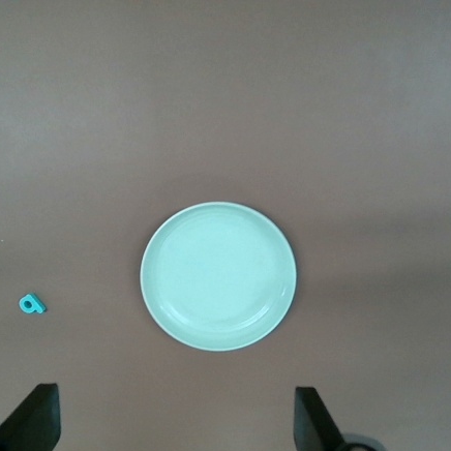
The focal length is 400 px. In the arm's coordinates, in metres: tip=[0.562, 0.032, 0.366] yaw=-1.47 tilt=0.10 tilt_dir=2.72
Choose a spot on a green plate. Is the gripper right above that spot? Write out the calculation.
Green plate: at (219, 276)
Spot straight below the gripper: (210, 238)
Gap right in the picture ≈ 0.011 m
Gap up in the picture ≈ -0.051 m
Picture right, in the arm's axes = (cos(yaw), sin(yaw)) = (cos(-1.47), sin(-1.47)) = (0.101, -0.995)
Picture up, in the arm's axes = (-sin(yaw), cos(yaw)) = (0.995, 0.101)
Move = gap right × picture right + gap up × picture up = 0.011 × (0.101, -0.995) + (-0.051) × (0.995, 0.101) = (-0.050, -0.016) m
Target = tip + move = (0.562, 0.032) + (-0.050, -0.016) = (0.512, 0.016) m
Length of the move = √((-0.050)² + (-0.016)²) = 0.052 m
Lined up (within 0.02 m)? 0.052 ≥ 0.02, so no
